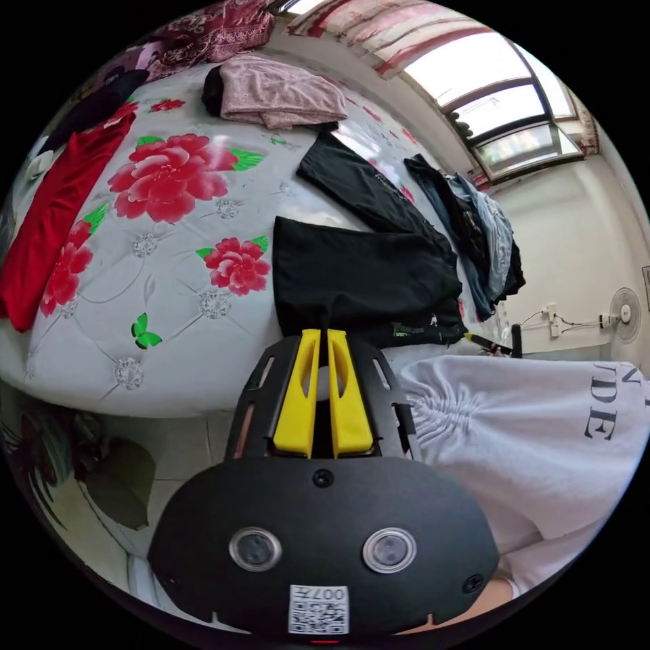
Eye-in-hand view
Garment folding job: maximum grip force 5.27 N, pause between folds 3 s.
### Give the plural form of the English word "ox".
Oxen

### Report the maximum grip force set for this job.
The maximum grip force is set to 5.27 N.

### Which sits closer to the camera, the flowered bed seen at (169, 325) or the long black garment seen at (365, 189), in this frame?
The flowered bed.

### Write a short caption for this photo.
Gripper facing clothes on a floral bed

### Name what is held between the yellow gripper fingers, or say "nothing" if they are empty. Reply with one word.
Nothing

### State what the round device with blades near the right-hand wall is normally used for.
It is a fan, normally used to move air and keep people cool.

